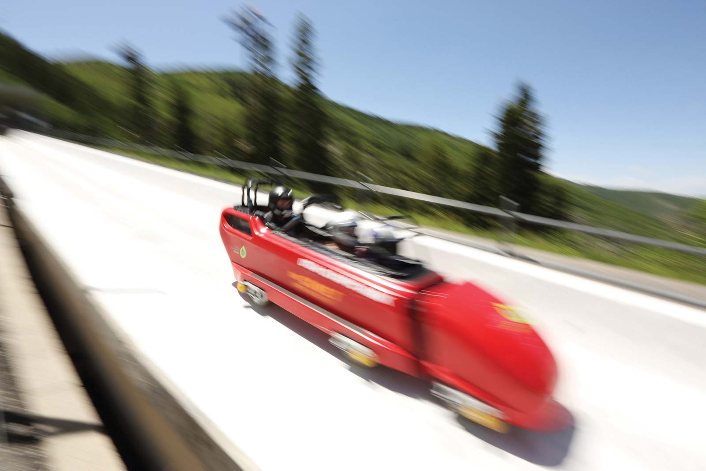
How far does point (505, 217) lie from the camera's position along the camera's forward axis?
3.53 m

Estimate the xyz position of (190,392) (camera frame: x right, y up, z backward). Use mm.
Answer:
(-889, -859, -2078)

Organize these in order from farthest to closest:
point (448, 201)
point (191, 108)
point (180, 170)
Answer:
point (191, 108), point (180, 170), point (448, 201)

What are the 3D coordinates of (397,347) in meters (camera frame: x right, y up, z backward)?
(0.25, -0.62, -2.12)

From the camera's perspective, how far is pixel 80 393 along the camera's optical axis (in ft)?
5.87

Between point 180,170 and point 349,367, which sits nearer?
point 349,367

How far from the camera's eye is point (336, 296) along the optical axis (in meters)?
2.35

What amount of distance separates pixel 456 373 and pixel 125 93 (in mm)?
66927

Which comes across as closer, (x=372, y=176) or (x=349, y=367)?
(x=349, y=367)

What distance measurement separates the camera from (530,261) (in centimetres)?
333

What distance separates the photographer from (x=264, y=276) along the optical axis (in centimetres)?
295

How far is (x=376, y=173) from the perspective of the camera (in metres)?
33.5

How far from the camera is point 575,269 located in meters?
3.02

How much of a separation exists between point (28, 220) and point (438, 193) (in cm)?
2932

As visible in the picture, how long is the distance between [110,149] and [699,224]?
65.8ft

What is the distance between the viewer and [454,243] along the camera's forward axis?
3881mm

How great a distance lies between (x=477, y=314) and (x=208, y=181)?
7021 mm

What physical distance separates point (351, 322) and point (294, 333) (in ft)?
1.97

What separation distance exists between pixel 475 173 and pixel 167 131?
27.5 m

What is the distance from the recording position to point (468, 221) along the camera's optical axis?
488 cm

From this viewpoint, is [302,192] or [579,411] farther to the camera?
[302,192]

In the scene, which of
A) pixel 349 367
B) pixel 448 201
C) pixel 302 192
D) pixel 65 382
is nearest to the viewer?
pixel 65 382

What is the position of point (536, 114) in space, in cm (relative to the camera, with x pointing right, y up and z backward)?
(1322, 872, -2742)
